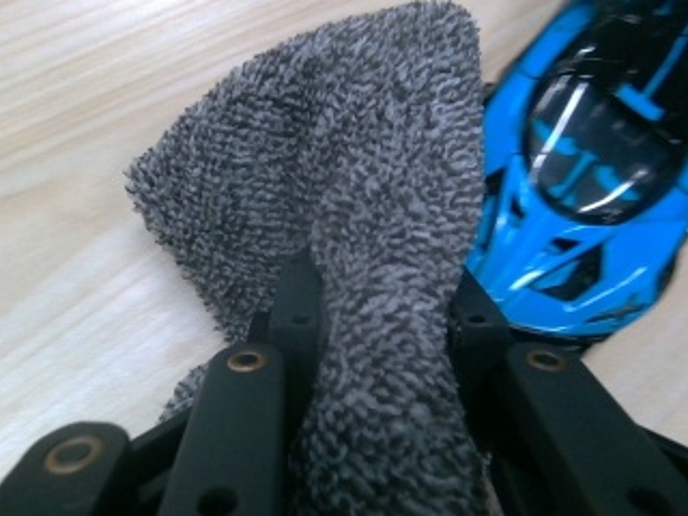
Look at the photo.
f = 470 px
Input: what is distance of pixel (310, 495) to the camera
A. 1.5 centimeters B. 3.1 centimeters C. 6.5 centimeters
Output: C.
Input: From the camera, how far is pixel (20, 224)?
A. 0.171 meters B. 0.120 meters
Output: B.
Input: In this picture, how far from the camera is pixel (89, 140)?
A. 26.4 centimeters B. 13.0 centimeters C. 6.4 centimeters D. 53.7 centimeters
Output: B.
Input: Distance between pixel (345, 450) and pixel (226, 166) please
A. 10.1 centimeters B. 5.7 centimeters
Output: B.
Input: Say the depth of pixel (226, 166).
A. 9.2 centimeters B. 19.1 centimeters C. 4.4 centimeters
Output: A.
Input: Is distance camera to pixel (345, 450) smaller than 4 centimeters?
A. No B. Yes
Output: A.
